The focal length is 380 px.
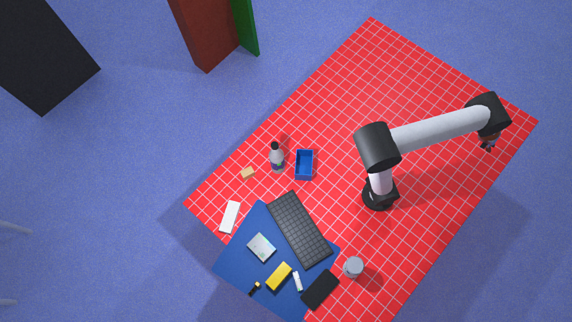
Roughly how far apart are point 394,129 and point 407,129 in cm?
3.5

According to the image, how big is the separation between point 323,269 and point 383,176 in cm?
48.9

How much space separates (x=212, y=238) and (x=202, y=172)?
0.405 metres

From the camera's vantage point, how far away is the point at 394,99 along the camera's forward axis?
1.728m

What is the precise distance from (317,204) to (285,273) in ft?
1.002

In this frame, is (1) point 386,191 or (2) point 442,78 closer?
(1) point 386,191

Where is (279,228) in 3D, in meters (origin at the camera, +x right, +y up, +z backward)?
(-0.024, -0.266, -1.516)

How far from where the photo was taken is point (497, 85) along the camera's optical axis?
2434 millimetres

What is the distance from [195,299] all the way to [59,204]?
1.008 metres

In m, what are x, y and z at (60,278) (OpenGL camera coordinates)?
(-1.236, -0.645, -2.098)

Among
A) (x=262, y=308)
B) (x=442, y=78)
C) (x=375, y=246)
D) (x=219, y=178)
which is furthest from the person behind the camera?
(x=262, y=308)

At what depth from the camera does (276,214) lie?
1534 mm

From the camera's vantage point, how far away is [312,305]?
55.48 inches

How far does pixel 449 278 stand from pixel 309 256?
38.41 inches

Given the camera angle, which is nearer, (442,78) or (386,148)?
(386,148)

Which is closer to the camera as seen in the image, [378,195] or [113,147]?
[378,195]

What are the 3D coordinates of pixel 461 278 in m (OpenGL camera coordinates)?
(0.920, -0.615, -2.011)

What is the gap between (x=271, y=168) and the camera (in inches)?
63.08

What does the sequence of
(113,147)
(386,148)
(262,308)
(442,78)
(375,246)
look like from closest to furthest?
(386,148), (375,246), (442,78), (262,308), (113,147)

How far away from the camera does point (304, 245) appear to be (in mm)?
1483

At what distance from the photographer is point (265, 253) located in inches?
57.79

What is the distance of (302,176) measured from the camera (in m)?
1.550

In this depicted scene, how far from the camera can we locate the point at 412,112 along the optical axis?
66.92 inches
